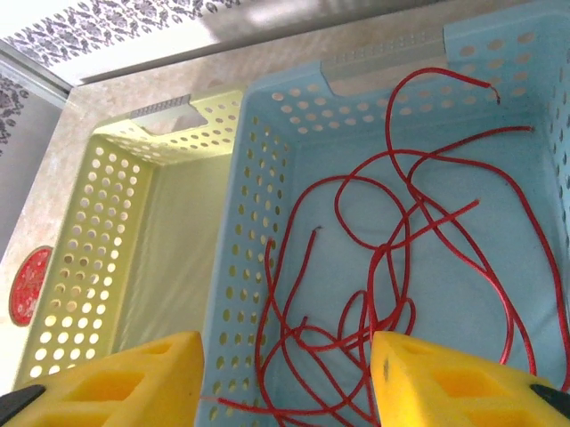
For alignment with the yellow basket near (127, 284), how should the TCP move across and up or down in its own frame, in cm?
Left by 17.5 cm and down by 16.4 cm

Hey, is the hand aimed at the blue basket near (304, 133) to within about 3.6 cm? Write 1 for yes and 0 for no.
1

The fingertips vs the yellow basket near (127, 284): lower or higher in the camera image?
Lower

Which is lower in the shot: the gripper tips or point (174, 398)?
Point (174, 398)

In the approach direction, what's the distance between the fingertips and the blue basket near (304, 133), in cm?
24.3 cm

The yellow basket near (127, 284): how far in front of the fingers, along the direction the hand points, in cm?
24.9 cm

